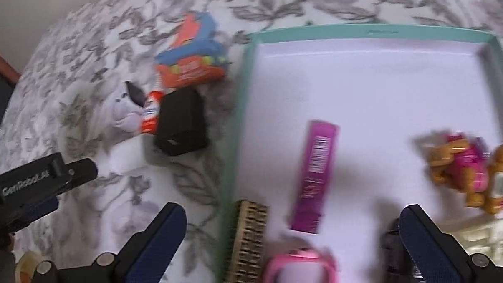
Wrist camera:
<question>Rotate the picture so its left edge becomes the top. Is the black toy car now above or below the magenta rectangular tube?</question>
<answer>Below.</answer>
<question>With col = int(2 * x / width), which index would the black toy car get, column 1 or column 0?</question>
<answer>Column 1.</answer>
